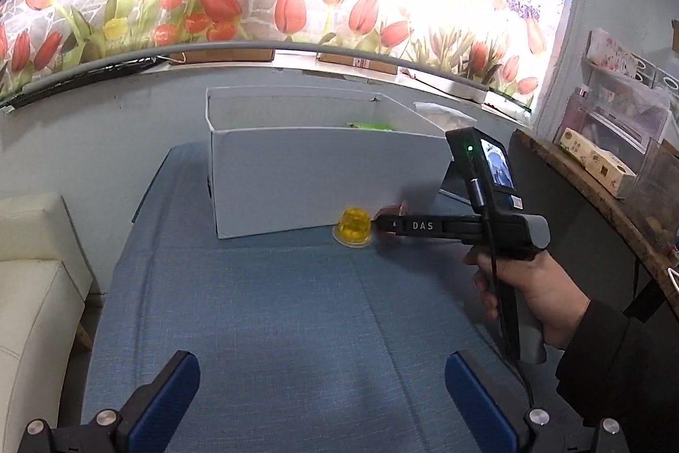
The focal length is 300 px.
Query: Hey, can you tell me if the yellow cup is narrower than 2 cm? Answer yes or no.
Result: no
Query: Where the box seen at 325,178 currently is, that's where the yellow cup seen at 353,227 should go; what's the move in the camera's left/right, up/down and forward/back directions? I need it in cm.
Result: 3.1 cm left, 4.7 cm up and 3.0 cm back
